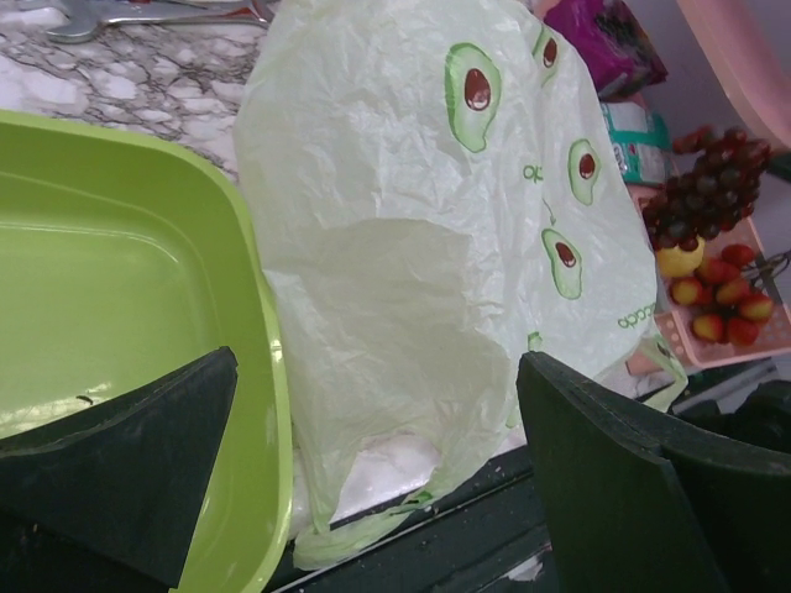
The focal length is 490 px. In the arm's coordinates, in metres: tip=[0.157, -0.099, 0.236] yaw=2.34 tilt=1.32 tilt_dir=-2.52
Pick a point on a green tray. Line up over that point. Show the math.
Green tray: pixel (122, 246)
Going straight down, the gripper lands at: (238, 438)
Offset right in the image ~ -0.089 m
Offset up in the image ~ 0.127 m
Image right, in the arm's axes = (cos(yaw), sin(yaw)) = (cos(2.34), sin(2.34)) = (-0.696, 0.718)
Image up, in the arm's axes = (-sin(yaw), cos(yaw)) = (-0.718, -0.696)
Move = offset right * image right + offset up * image up = -0.089 * (-0.696, 0.718) + 0.127 * (-0.718, -0.696) = (-0.029, -0.152) m
New position = tip + move = (0.157, -0.099) + (-0.029, -0.152) = (0.128, -0.251) m
Length of the move = sqrt((-0.029)**2 + (-0.152)**2) = 0.155 m
Already lined up (within 0.02 m)? 0.155 >= 0.02, so no
